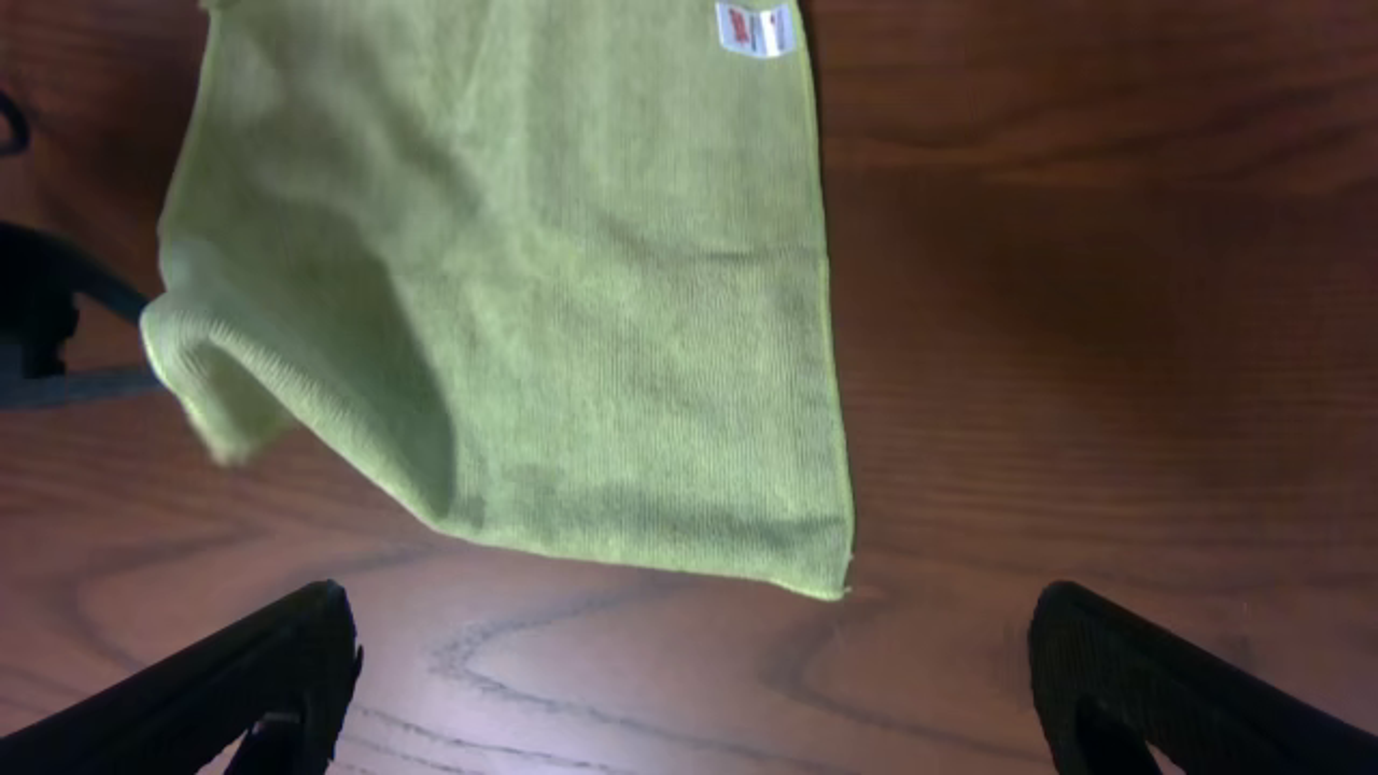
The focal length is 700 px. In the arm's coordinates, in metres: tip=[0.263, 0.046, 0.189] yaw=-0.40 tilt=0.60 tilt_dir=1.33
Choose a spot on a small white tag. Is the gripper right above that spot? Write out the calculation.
Small white tag: at (743, 35)
Where the gripper would land: (736, 547)
Offset right in the image ~ 0.005 m
Offset up in the image ~ 0.230 m
Image right, in the arm's axes = (cos(yaw), sin(yaw)) = (cos(-0.40), sin(-0.40)) = (0.921, -0.389)
Image up, in the arm's axes = (-sin(yaw), cos(yaw)) = (0.389, 0.921)
Move = offset right * image right + offset up * image up = 0.005 * (0.921, -0.389) + 0.230 * (0.389, 0.921) = (0.094, 0.210) m
Target = tip + move = (0.263, 0.046) + (0.094, 0.210) = (0.357, 0.256) m
Distance to move = sqrt(0.094**2 + 0.210**2) = 0.230 m
Lined up (within 0.02 m)? 0.230 >= 0.02, so no
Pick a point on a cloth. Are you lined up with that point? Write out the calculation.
Cloth: at (489, 229)
Where the gripper would land: (736, 547)
Offset right in the image ~ -0.112 m
Offset up in the image ~ 0.142 m
Image right, in the arm's axes = (cos(yaw), sin(yaw)) = (cos(-0.40), sin(-0.40)) = (0.921, -0.389)
Image up, in the arm's axes = (-sin(yaw), cos(yaw)) = (0.389, 0.921)
Move = offset right * image right + offset up * image up = -0.112 * (0.921, -0.389) + 0.142 * (0.389, 0.921) = (-0.048, 0.174) m
Target = tip + move = (0.263, 0.046) + (-0.048, 0.174) = (0.215, 0.220) m
Distance to move = sqrt((-0.048)**2 + 0.174**2) = 0.180 m
Lined up (within 0.02 m)? 0.180 >= 0.02, so no
